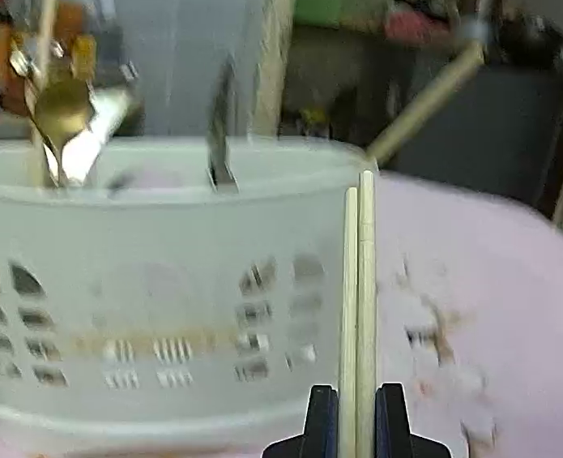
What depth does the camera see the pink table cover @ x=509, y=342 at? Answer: 1.0 feet
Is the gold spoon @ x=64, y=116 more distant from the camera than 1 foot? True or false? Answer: False
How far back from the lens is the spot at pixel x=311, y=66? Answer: 6.9 feet
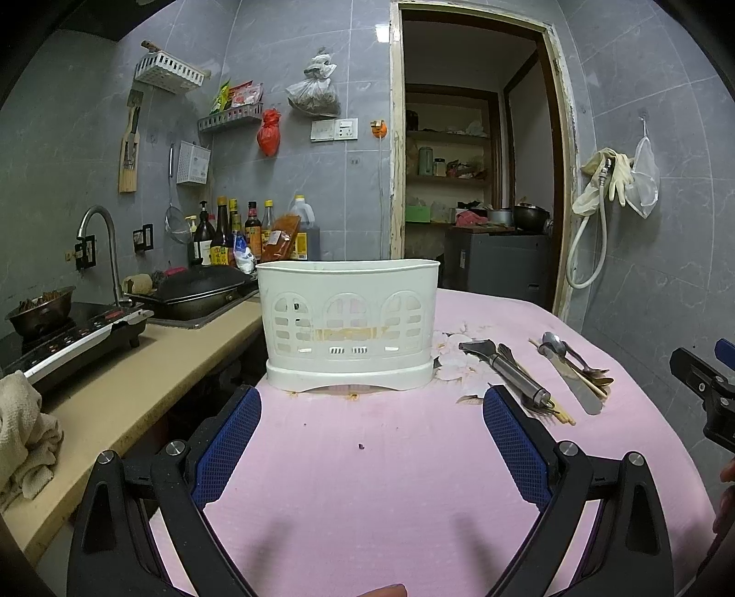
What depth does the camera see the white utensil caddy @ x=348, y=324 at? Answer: 0.9 feet
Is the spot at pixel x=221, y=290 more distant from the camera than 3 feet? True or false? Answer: False
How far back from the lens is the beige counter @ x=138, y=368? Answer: 0.9 feet
